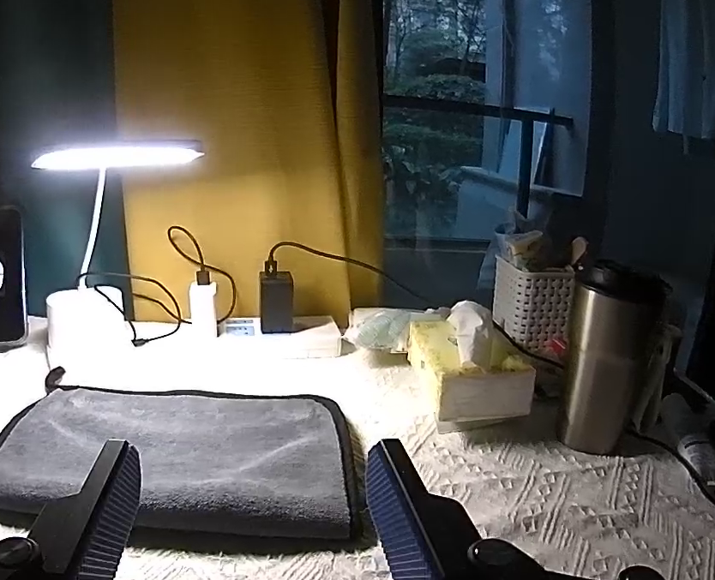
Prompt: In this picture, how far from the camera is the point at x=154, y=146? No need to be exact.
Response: 43 cm.

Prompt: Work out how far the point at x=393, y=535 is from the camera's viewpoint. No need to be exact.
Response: 10 cm.

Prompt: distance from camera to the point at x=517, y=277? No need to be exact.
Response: 61 cm.

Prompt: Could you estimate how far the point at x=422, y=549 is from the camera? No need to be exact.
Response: 8 cm.

